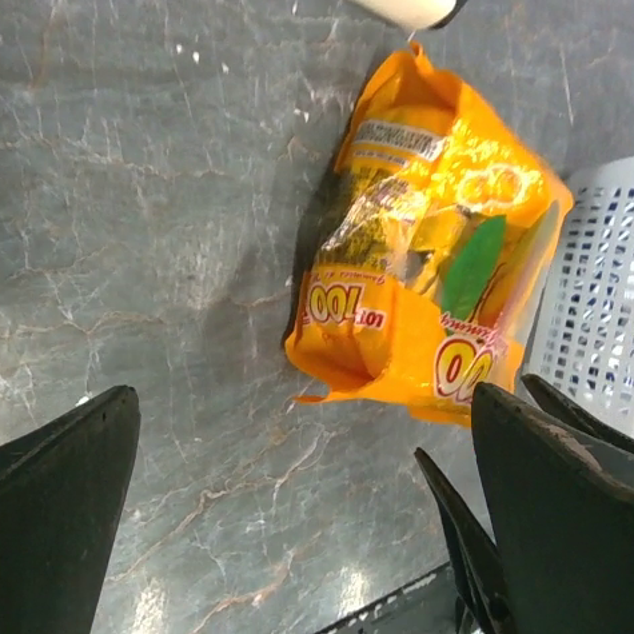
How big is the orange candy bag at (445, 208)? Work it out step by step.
Physical size ≈ 13.9 cm
Endpoints: (384, 401), (481, 97)
Size in the image = √((481 − 384)² + (401 − 97)²) = 319 px
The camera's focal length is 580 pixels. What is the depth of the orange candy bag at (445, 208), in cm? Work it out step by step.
Depth = focal length × physical size / size in the image = 580 × 13.9 / 319 = 25.3 cm
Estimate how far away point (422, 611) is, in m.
0.453
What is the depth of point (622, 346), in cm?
41.2
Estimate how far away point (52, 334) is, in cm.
19.5
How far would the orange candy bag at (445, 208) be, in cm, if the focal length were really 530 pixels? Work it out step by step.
Depth = focal length × physical size / size in the image = 530 × 13.9 / 319 = 23.1 cm
